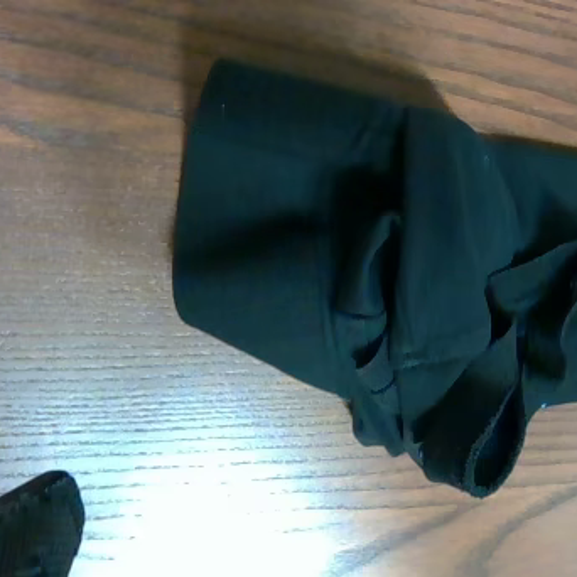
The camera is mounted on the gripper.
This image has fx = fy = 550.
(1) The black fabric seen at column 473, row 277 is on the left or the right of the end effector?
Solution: Right
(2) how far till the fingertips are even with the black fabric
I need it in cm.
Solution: 12.5 cm
